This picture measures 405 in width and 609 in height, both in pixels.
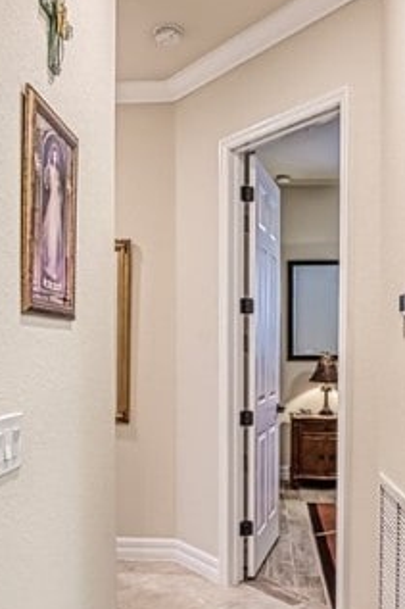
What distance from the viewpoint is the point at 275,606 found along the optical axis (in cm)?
318

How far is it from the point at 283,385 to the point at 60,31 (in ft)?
15.6

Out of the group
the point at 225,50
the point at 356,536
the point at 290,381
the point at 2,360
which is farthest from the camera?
the point at 290,381

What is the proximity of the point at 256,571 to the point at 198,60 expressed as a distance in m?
2.77

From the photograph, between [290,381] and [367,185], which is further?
[290,381]

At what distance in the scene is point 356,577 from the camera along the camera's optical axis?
2.71m

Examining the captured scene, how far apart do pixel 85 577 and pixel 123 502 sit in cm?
211

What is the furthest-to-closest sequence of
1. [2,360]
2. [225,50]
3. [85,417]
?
[225,50] > [85,417] > [2,360]

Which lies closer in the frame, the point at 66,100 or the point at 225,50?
the point at 66,100

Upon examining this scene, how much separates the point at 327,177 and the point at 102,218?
402cm

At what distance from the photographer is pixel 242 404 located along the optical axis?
3577 mm

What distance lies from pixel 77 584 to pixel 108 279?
0.96 m

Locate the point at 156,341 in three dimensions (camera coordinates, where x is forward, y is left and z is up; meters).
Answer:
(3.99, 0.26, -0.23)

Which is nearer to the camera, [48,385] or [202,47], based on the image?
[48,385]

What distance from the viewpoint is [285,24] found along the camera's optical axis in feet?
10.5

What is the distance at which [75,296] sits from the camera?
1889 millimetres

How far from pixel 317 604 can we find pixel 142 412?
1.46m

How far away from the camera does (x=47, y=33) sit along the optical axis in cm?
168

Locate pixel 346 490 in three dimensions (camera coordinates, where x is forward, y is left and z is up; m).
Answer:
(2.79, -0.62, -0.80)

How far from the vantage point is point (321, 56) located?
3.04 meters

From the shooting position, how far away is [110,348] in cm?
229

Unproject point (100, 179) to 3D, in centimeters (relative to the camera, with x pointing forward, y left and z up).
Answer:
(221, 32, 39)

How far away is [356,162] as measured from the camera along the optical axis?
2.84 metres
